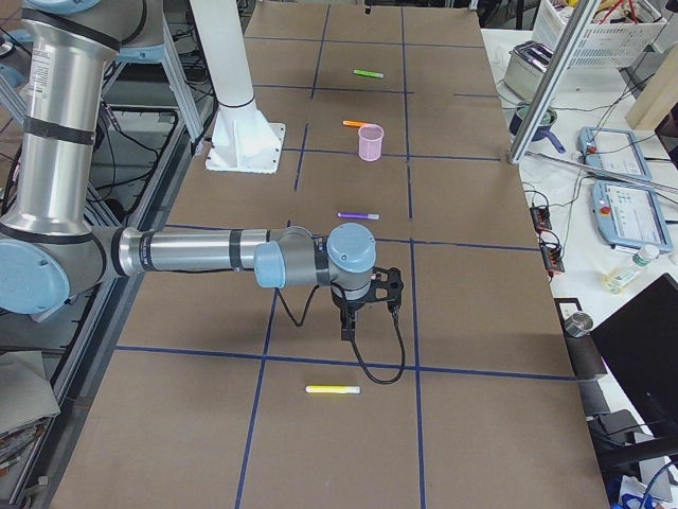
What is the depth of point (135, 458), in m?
0.89
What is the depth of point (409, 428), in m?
0.93
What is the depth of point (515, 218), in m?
1.30
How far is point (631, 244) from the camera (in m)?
1.33
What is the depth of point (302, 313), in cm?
109.9
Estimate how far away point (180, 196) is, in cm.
134.6
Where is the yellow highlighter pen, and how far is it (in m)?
(341, 389), 0.970 m
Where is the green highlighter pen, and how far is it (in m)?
(361, 72), 1.778 m
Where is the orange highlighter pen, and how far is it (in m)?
(345, 122), 1.573 m
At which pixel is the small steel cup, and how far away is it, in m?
(578, 325), 1.090 m
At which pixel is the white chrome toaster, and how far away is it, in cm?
(528, 64), 174.5 cm
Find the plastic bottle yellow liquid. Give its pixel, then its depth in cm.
(616, 280), 121.3 cm
